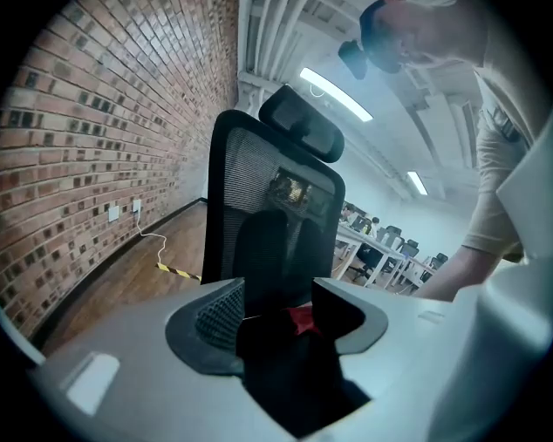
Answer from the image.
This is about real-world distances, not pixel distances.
Prompt: How far from point (311, 168) is point (309, 210)? Use a full sentence.
Response: The segment joining point (309, 210) and point (311, 168) has a length of 15.2cm.

Prompt: How far from point (277, 117) is point (194, 200)? Use a full sentence.
Response: The segment joining point (194, 200) and point (277, 117) has a length of 241.2cm.

Prompt: How far from point (316, 174) is point (339, 261)? Use a full sentence.
Response: The segment joining point (339, 261) and point (316, 174) has a length of 257.2cm.

Prompt: How far from the camera would you say point (194, 200) is? Use a full sentence.
Response: In camera coordinates, point (194, 200) has a depth of 220.2cm.

Prompt: Tell me the distance from the viewpoint to point (277, 117). Use a full sentence.
Response: The distance from the camera to point (277, 117) comes out to 32.8cm.

Prompt: Farther one, point (309, 210) or point (213, 181)? Use a full sentence.
Response: Comparing point (309, 210) with point (213, 181), the object at greater depth is point (309, 210).

